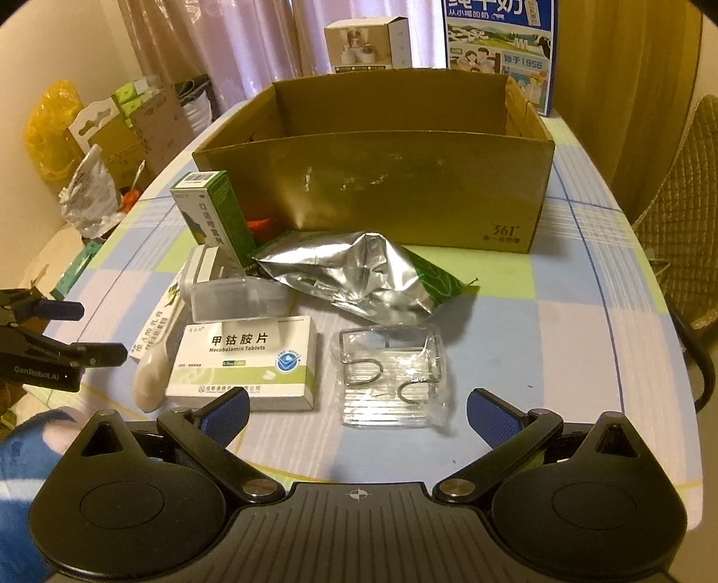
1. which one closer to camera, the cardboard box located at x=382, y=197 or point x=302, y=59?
the cardboard box located at x=382, y=197
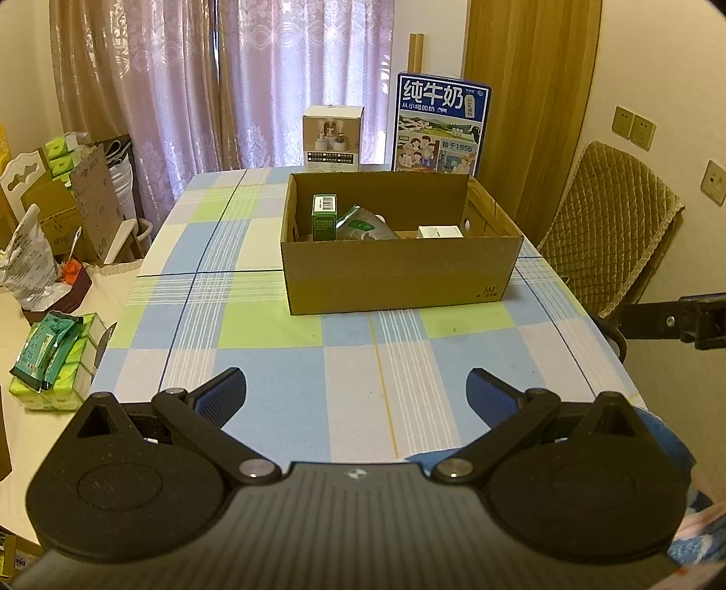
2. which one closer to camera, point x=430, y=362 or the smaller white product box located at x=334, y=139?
point x=430, y=362
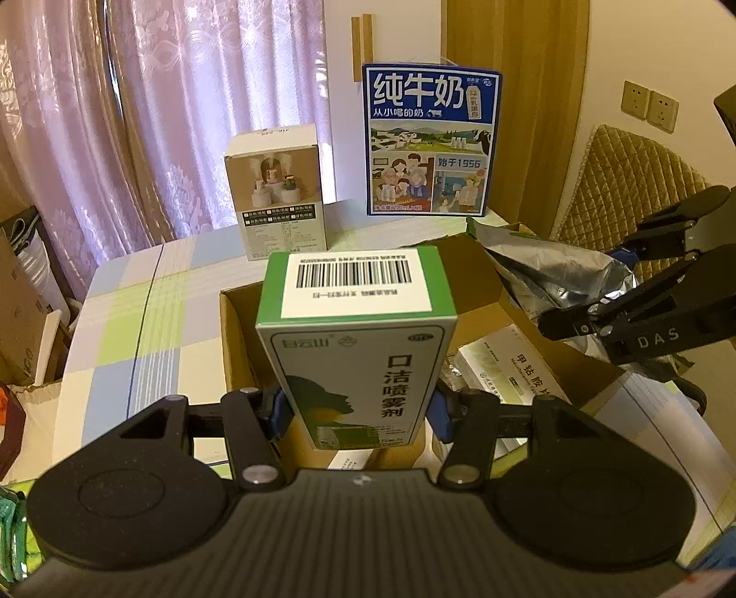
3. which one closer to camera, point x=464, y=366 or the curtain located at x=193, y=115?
point x=464, y=366
